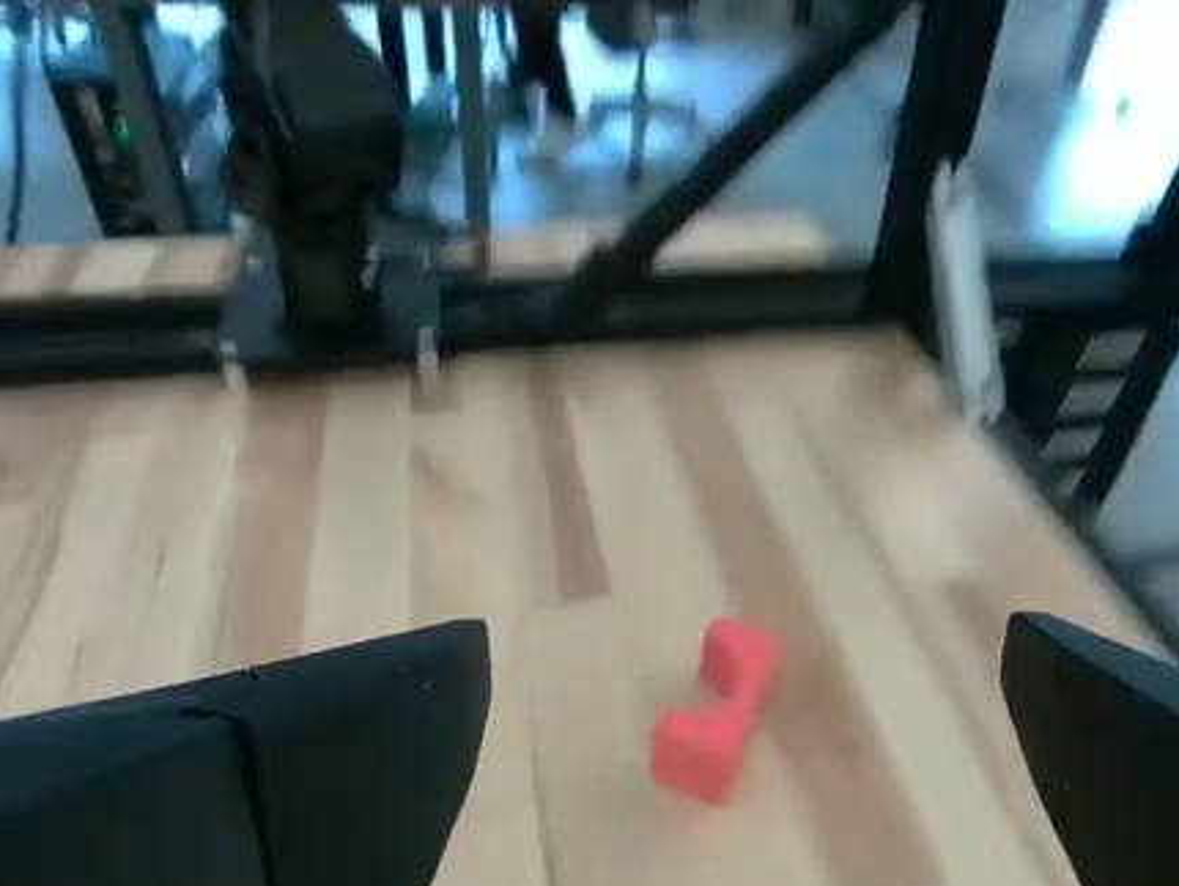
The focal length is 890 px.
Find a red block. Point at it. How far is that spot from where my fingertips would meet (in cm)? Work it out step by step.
Where the fingertips would meet: at (746, 657), depth ~ 11.0 cm
Red block: at (714, 717), depth ~ 31.6 cm
Forward = object depth - fingertip depth = 31.6 - 11.0 = 20.6 cm
Right of the fingertips ~ 0.8 cm
Down from the fingertips ~ 5.7 cm
Total distance = sqrt(forward**2 + right**2 + down**2) = sqrt(20.6**2 + 0.8**2 + 5.7**2) = 21.4 cm
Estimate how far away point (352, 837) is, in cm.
7.2
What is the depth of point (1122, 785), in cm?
8.3
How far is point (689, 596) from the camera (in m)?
0.402
